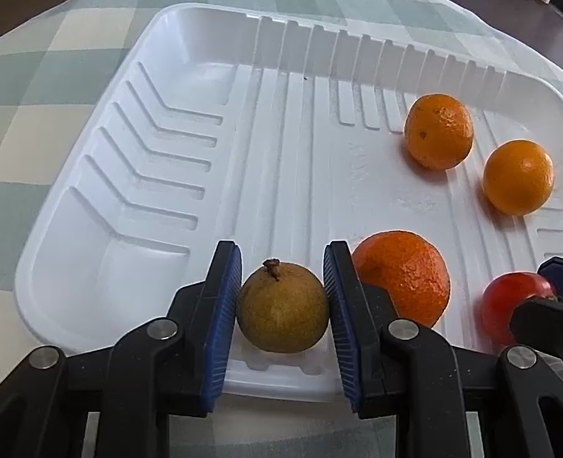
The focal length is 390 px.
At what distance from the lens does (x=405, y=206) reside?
18.2 centimetres

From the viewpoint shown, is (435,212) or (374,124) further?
(374,124)

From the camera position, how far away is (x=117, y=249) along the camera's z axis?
0.15m

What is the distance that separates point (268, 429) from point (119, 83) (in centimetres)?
15.1

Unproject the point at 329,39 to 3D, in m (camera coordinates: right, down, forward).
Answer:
(0.028, -0.109, 0.210)

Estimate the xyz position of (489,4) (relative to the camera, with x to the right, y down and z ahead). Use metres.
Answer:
(1.058, -1.068, 1.538)

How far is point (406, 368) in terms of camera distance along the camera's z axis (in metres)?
0.08

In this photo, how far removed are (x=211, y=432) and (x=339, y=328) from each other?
0.06 m

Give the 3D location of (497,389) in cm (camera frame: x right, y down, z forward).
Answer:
(4.4, 3.6, 7.0)

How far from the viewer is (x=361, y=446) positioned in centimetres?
12.2

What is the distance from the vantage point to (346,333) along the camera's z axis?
0.294 feet

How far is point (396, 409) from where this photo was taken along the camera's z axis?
0.07 metres

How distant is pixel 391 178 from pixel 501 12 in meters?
1.98

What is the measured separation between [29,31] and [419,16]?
32.2 centimetres

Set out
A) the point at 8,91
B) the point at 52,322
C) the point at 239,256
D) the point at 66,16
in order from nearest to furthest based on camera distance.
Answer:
the point at 52,322 < the point at 239,256 < the point at 8,91 < the point at 66,16

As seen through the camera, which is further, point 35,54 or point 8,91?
point 35,54

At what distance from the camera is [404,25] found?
282 millimetres

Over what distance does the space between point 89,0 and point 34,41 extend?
0.06 meters

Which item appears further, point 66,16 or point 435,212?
point 66,16

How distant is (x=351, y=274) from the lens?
0.10 metres

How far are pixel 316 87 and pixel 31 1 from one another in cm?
142.5

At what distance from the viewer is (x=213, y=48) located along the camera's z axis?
21.1cm

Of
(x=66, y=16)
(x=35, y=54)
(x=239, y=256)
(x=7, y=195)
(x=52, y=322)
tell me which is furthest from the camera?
(x=66, y=16)
